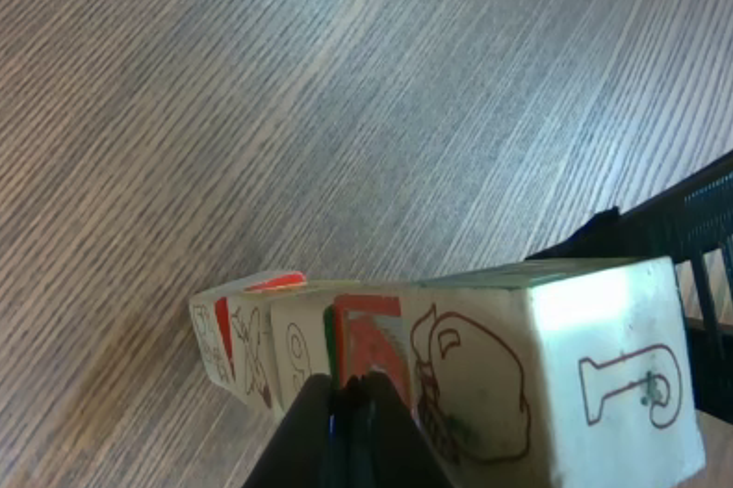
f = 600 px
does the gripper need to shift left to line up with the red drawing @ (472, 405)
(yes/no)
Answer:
no
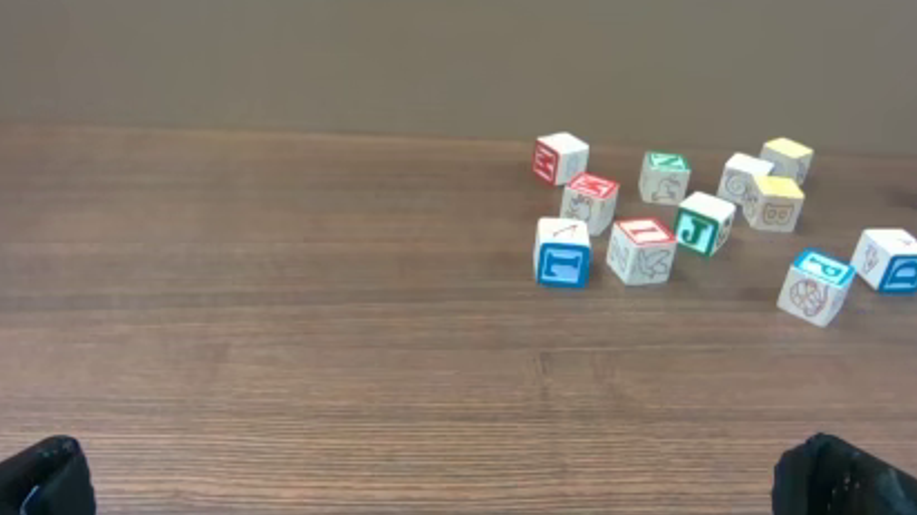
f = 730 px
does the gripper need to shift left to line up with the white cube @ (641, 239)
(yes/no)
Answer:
no
